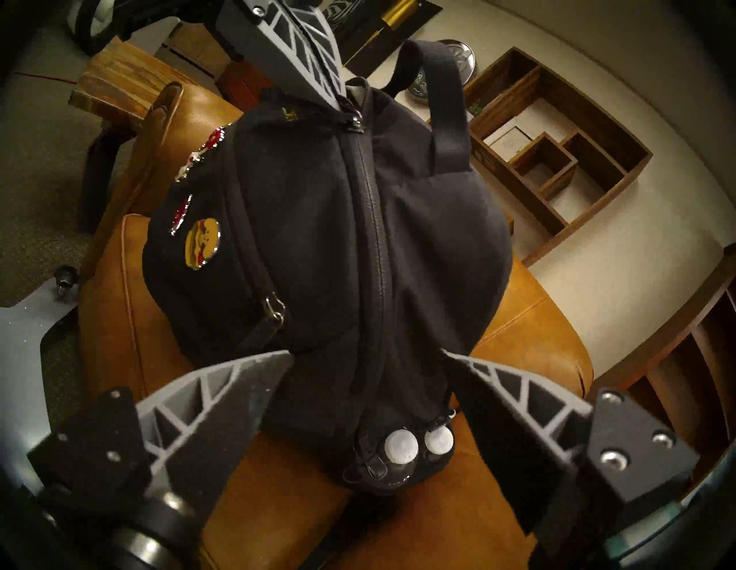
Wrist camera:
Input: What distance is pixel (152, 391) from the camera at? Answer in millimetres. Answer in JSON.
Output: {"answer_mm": 271}
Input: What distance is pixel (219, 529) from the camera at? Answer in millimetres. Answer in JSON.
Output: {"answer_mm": 219}
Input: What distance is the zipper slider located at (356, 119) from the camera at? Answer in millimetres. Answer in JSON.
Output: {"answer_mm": 148}
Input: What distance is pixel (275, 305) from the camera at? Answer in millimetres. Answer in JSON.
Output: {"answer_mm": 142}
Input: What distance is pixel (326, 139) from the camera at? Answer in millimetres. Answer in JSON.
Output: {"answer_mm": 145}
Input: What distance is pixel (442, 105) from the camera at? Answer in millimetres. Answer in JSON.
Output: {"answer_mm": 139}
